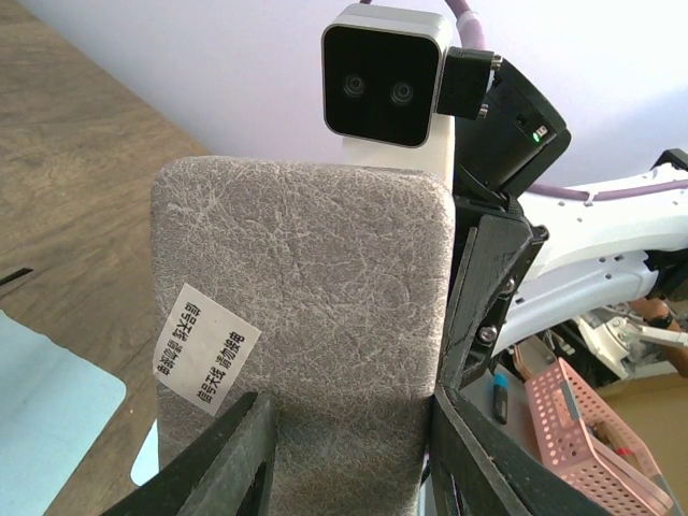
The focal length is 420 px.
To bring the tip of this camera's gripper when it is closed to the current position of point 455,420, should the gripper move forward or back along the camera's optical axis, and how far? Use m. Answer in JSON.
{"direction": "back", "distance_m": 0.020}

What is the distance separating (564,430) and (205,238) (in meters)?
0.709

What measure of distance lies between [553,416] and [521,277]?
0.621m

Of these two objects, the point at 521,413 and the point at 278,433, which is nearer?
the point at 278,433

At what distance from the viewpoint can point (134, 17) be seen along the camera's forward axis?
2.082 feet

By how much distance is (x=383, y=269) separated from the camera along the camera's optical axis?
8.3 centimetres

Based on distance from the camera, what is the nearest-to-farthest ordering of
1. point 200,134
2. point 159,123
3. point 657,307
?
point 159,123 < point 200,134 < point 657,307

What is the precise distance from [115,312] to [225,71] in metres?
0.440

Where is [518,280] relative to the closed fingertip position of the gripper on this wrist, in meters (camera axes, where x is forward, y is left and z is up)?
(0.065, -0.064, 0.028)

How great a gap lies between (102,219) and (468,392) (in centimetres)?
55.7

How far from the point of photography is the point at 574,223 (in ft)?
1.027

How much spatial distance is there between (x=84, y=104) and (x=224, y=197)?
586 mm

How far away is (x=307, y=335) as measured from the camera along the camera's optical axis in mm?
88

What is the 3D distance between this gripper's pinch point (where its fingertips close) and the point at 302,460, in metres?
0.015

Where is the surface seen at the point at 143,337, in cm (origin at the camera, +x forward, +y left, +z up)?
(37.5, 18.4, -6.7)

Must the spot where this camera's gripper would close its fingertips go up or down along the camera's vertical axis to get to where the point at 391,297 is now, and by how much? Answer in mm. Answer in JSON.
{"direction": "up", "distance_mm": 28}

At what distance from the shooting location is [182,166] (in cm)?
8.8

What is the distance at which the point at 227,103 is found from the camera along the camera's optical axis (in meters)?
0.673

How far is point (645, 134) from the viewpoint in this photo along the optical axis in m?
0.619

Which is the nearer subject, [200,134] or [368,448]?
[368,448]

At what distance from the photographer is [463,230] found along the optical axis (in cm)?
16.2

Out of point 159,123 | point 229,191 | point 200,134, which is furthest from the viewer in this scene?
point 200,134

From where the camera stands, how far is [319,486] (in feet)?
0.316

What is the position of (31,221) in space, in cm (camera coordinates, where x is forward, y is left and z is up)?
(37.9, 28.9, 3.6)

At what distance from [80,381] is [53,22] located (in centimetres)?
63.4

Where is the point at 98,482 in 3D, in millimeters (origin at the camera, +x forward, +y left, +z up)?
(281, 169, -149)

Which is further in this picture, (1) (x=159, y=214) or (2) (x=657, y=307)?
(2) (x=657, y=307)
